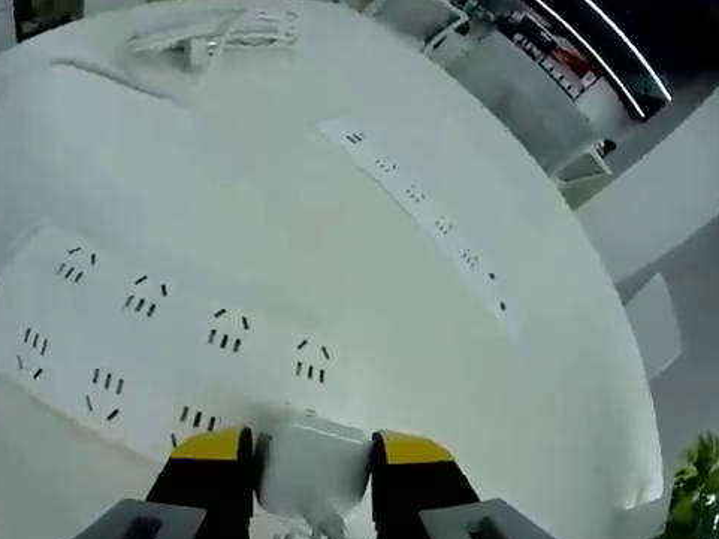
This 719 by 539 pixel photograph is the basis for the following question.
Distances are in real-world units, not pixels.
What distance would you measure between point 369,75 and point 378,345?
1.495 feet

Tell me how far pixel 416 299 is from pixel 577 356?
380mm

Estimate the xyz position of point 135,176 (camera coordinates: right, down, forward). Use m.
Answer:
(-0.176, -0.081, 0.203)

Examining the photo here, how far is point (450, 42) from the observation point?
126.0 centimetres

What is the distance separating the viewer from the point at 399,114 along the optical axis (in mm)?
447

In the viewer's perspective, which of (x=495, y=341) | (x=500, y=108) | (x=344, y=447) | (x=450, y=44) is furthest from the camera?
(x=450, y=44)

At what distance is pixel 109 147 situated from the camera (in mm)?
200

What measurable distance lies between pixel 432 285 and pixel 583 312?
445 millimetres

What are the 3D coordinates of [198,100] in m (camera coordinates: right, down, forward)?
(-0.161, -0.184, 0.270)

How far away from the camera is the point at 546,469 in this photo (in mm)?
298

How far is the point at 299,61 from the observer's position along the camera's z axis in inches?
15.59

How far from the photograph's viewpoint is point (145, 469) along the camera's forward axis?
0.114m

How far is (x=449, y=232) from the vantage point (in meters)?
0.363

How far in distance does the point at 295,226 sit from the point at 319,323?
84 millimetres

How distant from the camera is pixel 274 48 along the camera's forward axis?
1.265 feet

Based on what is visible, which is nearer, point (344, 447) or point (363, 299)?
point (344, 447)

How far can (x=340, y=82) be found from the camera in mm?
412

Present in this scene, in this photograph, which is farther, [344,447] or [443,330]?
[443,330]

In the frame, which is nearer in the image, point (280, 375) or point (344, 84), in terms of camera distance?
point (280, 375)

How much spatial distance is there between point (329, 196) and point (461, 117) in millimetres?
458

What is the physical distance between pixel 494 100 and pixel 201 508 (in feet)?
3.263

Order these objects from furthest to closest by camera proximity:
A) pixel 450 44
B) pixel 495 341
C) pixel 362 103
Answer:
1. pixel 450 44
2. pixel 362 103
3. pixel 495 341

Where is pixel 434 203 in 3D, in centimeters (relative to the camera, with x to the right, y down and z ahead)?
(9.1, -8.0, 37.3)
